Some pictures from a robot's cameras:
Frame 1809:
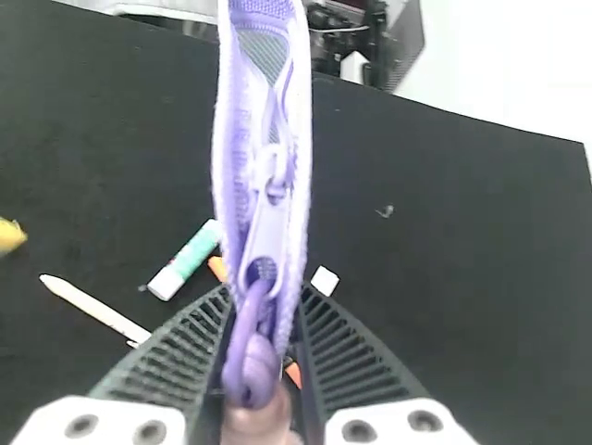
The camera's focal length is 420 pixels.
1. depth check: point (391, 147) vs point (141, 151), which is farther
Point (391, 147).
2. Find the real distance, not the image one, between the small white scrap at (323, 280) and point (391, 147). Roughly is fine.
188mm.
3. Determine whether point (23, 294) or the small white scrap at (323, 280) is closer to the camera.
Point (23, 294).
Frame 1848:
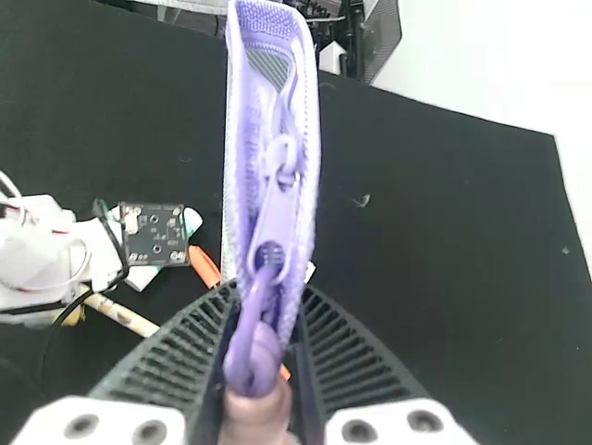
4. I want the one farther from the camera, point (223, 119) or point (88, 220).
Point (223, 119).
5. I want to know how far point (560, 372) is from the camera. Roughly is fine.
433mm.
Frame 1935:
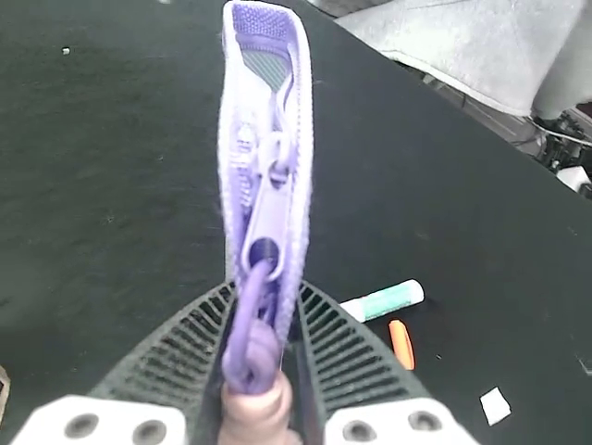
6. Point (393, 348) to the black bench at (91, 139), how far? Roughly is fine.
330mm.
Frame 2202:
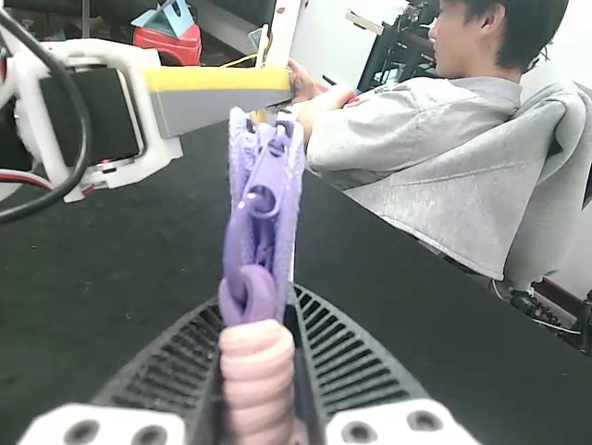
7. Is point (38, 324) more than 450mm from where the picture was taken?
No.
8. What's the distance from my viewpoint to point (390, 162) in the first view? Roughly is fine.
478mm.
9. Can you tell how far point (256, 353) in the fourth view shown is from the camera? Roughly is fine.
101mm.
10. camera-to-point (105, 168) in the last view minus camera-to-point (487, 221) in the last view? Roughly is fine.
-507mm.
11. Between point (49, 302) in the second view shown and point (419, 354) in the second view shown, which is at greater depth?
Point (419, 354) in the second view shown.
